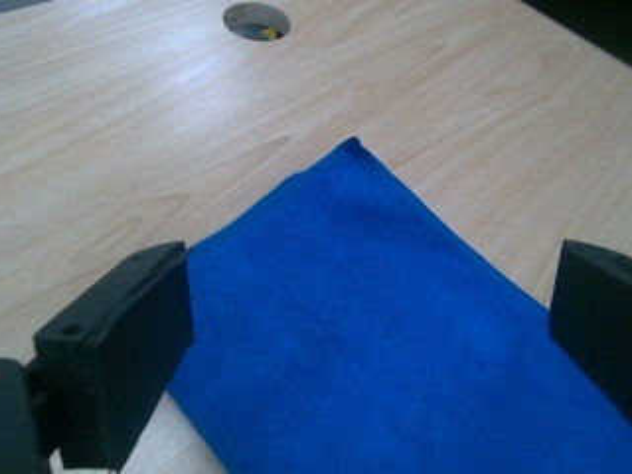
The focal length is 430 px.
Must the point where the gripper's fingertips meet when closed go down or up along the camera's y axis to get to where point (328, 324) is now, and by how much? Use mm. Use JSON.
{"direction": "down", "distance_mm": 32}

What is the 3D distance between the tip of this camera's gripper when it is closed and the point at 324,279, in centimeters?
9.2

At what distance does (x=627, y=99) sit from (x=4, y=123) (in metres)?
0.440

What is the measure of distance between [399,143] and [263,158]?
0.088 meters

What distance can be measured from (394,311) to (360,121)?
13.3 centimetres

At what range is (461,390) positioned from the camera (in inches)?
7.20

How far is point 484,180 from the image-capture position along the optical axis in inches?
10.40

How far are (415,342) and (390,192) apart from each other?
0.285ft

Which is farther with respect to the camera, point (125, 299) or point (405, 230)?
point (405, 230)

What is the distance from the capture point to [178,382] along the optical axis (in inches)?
6.67

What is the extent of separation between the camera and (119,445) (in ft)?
0.223

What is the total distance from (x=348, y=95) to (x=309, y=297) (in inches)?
6.04

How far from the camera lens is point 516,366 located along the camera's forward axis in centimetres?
19.2

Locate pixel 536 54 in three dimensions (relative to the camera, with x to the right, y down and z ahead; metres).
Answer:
(0.187, -0.156, 0.359)

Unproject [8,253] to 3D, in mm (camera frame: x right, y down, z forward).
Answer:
(-135, 7, 190)

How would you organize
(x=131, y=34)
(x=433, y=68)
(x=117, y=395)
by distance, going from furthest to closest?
(x=433, y=68) > (x=131, y=34) > (x=117, y=395)

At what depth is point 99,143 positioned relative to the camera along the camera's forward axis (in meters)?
0.231

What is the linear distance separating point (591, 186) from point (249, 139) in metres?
0.224

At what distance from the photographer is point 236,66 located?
0.934ft

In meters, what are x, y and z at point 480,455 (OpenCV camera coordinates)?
(0.066, 0.088, 0.170)

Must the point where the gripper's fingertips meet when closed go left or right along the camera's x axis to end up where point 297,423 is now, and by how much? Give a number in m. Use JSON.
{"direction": "left", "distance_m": 0.019}

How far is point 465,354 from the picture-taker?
19.2cm

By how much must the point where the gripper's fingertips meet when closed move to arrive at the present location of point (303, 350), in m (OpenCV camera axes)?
(-0.017, 0.041, 0.071)

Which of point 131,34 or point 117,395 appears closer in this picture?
point 117,395

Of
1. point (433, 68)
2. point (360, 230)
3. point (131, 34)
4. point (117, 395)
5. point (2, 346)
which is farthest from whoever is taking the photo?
point (433, 68)

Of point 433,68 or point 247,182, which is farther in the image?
point 433,68

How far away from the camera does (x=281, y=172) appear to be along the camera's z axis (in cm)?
24.1
